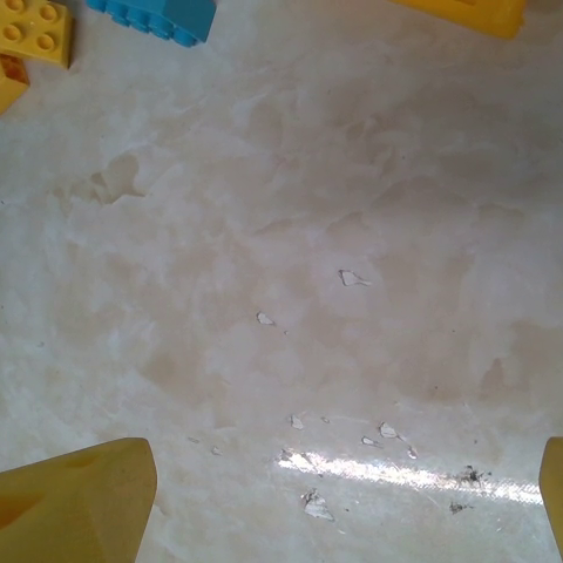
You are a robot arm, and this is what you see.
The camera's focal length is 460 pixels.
**Question:** Which way is the studded yellow lego at pixel (x=18, y=28) from the fingertips, left or right, and how far? Answer in a sentence.
**Answer:** Centering the tool tip on the studded yellow lego at pixel (x=18, y=28) calls for a sideways translation of 7.2 inches to the left.

**Question:** Needed: the hand-frame displacement taking the fingertips to the blue lego at pixel (x=178, y=20). Answer in a sentence.
**Answer:** To bring the fingertips to the blue lego at pixel (x=178, y=20), the gripper must move 3.2 inches to the left, 3.6 inches up and 7.5 inches forward.

**Question:** How far in front of the tool tip does the studded yellow lego at pixel (x=18, y=28) sit along the gripper's axis, ignoring sideways offset? Answer in a sentence.
**Answer:** The gripper's remaining advance to be level with the studded yellow lego at pixel (x=18, y=28) is 8.8 inches.

